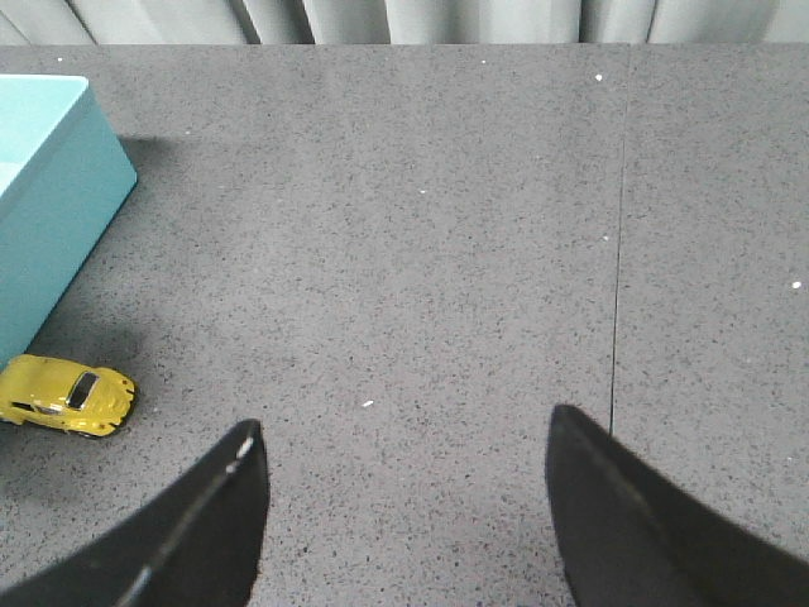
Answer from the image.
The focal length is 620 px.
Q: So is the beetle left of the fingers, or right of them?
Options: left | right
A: left
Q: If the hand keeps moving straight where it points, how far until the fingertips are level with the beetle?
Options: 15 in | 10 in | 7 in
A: 10 in
